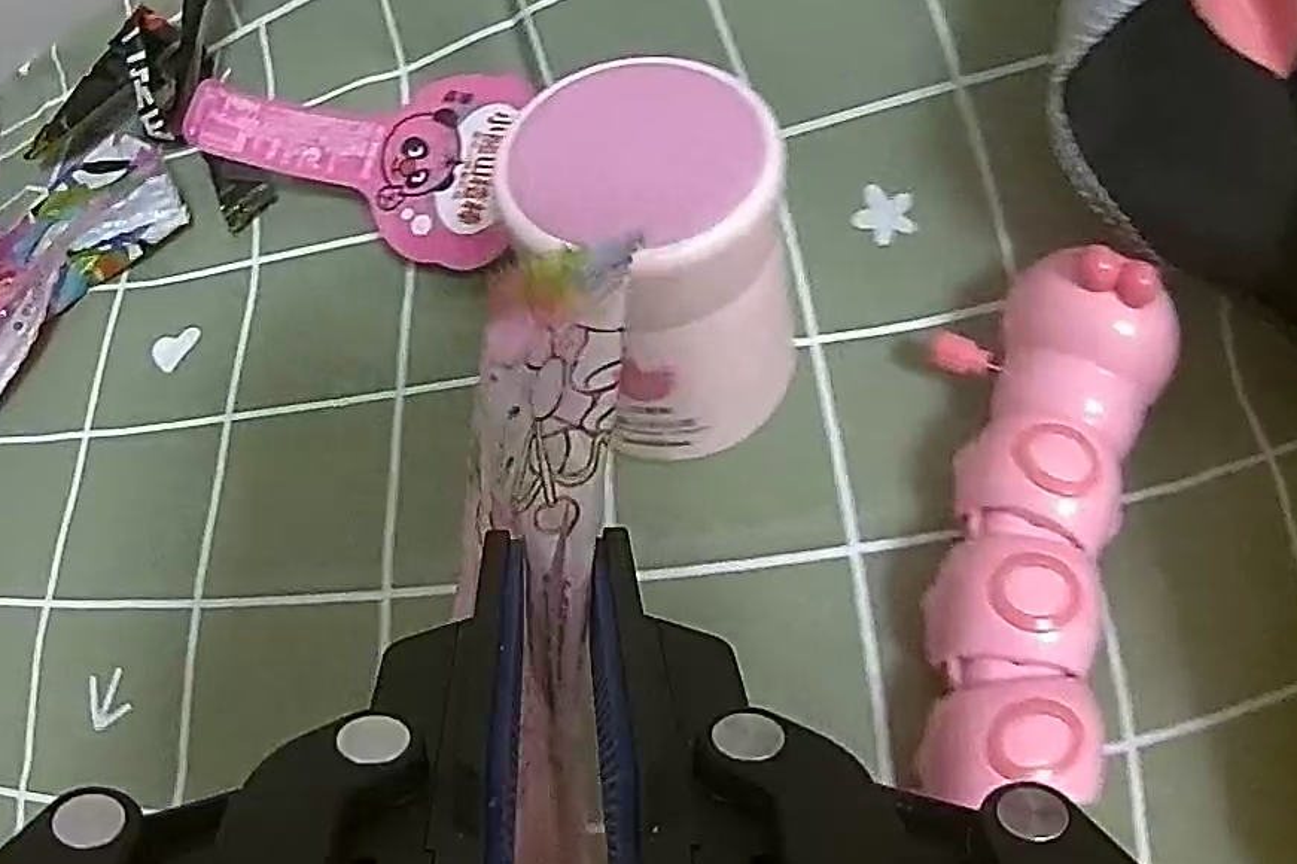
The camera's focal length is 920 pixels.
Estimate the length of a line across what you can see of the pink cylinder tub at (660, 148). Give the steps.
True size ≈ 7.6 cm
Opposite edges: (588, 69), (764, 421)
Size in pixels = √((764 - 588)² + (421 - 69)²) = 394 px
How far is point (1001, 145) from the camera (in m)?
0.176
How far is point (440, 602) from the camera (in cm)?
18.0
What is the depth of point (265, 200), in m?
0.251
